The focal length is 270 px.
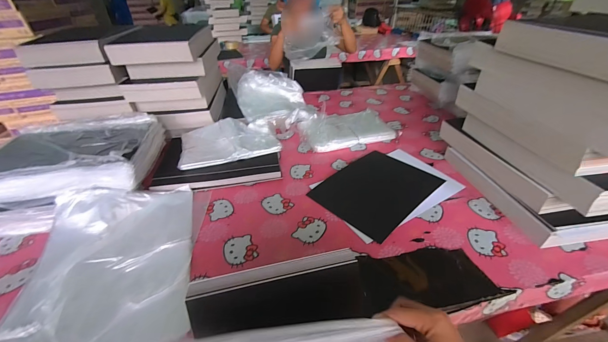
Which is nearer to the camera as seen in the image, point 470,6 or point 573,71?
point 573,71

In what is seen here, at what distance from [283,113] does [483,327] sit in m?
1.373

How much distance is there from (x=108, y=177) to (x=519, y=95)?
1.052 meters

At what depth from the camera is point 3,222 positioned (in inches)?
25.76

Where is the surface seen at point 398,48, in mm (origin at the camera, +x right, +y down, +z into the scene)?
(918, -1196, 2584)

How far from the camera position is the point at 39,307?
1.654ft

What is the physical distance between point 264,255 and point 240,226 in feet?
0.376

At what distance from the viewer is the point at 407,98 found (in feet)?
4.510

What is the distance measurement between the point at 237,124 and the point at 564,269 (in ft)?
3.202

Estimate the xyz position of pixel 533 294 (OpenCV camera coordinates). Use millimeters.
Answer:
(479, 259, 555)

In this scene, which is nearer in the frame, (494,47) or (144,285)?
(144,285)

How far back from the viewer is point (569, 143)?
0.552 meters

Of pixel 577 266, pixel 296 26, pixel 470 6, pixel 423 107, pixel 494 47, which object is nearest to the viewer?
pixel 577 266

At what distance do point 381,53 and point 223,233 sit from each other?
2522 mm

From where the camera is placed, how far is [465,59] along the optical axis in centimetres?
106.9

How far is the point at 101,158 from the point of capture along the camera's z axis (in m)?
0.699

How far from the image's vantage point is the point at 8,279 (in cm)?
56.6

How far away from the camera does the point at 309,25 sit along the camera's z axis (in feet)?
5.230

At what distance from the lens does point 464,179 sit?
809 millimetres

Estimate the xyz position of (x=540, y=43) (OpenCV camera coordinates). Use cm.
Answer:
(51.0, -27.4, 57.2)

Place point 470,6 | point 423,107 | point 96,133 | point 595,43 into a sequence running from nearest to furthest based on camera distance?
point 595,43
point 96,133
point 423,107
point 470,6

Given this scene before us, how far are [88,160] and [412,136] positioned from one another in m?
1.051
